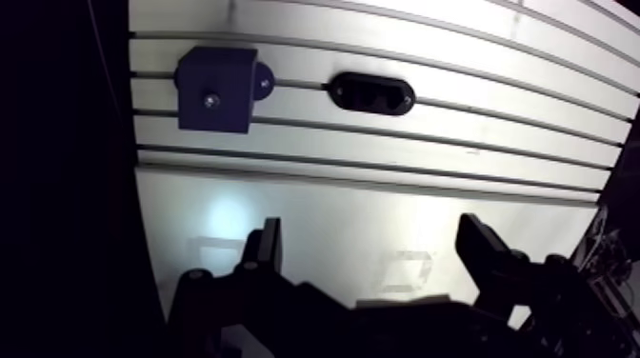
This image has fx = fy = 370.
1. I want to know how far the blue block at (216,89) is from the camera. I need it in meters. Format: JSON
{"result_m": 0.346}
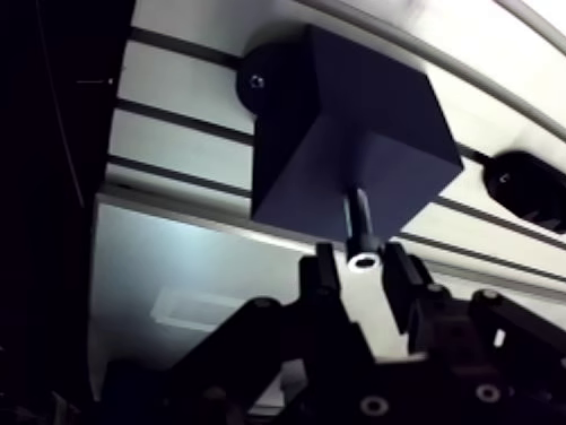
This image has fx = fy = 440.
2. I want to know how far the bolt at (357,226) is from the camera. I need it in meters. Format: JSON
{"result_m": 0.182}
